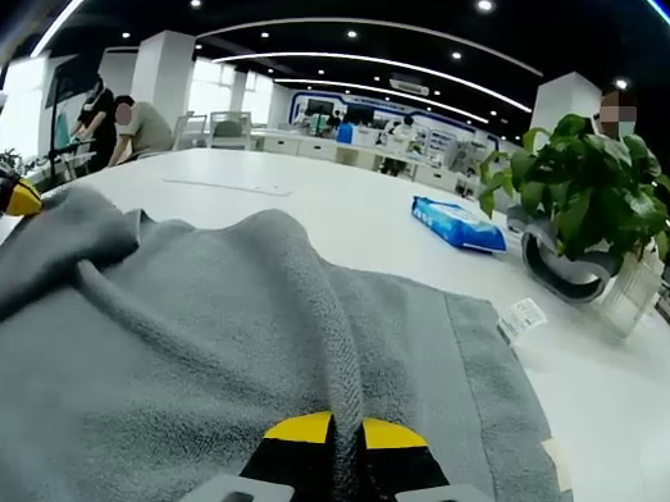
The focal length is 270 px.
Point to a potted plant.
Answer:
[583,199]

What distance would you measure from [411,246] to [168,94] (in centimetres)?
400.7

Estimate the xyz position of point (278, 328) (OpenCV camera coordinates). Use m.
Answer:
(-0.032, 0.043, 0.146)

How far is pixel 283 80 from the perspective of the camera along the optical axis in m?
5.467

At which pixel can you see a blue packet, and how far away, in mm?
[456,224], 375 mm

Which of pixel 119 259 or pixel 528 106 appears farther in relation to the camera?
pixel 528 106

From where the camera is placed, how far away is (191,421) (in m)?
0.085

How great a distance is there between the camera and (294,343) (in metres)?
0.135

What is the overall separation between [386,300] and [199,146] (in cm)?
276.3

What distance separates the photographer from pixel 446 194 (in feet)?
2.895

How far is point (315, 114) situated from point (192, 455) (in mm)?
5652

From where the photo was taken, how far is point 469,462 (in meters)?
0.081

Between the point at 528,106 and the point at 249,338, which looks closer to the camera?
the point at 249,338

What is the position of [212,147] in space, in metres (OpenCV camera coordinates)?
(-1.200, -1.055, 2.349)

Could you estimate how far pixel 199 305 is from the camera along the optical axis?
0.516 ft

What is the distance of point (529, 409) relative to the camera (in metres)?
0.107

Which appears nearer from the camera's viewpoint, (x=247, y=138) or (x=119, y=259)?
(x=119, y=259)

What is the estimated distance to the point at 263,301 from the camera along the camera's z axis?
0.166 m

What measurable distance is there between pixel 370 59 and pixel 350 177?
4574 mm

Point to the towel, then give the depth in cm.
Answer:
[173, 346], 12.0 cm
